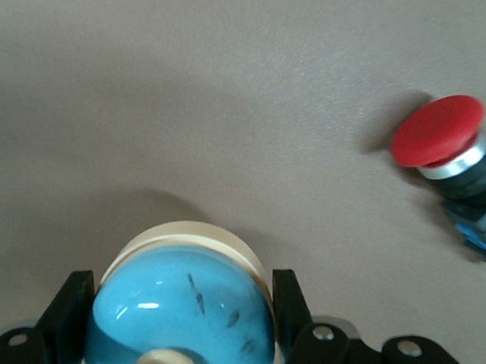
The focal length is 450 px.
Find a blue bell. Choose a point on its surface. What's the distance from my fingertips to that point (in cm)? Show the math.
Where the fingertips would meet: at (181, 289), depth ≈ 16.4 cm
Blue bell: at (183, 324), depth ≈ 11.9 cm
Ahead = object depth − fingertip depth = 11.9 − 16.4 = -4.5 cm
Right of the fingertips ≈ 0.3 cm
Down from the fingertips ≈ -0.7 cm
Distance = √(ahead² + right² + down²) = √((-4.5)² + 0.3² + (-0.7)²) = 4.6 cm
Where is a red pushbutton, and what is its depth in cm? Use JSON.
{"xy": [478, 172], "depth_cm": 16.8}
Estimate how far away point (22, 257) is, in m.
0.195
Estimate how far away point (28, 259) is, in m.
0.195
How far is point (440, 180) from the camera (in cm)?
17.5
